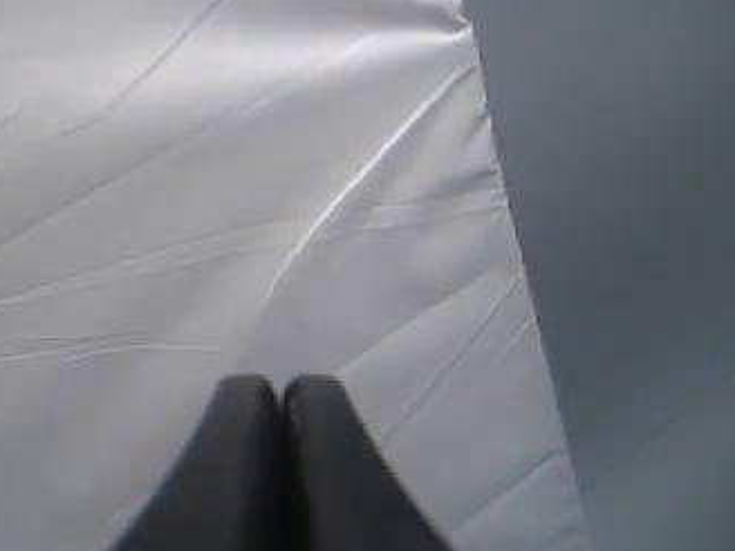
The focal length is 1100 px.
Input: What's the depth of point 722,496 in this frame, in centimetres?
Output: Looks like 131.5 centimetres.
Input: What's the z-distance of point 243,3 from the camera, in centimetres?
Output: 88.1 centimetres from the camera.
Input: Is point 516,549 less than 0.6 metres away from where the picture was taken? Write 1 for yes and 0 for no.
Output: 0
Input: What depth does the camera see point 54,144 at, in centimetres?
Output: The depth is 83.9 centimetres.
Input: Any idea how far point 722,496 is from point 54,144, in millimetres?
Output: That's roughly 865 millimetres.
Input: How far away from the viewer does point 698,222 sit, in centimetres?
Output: 119.1 centimetres.
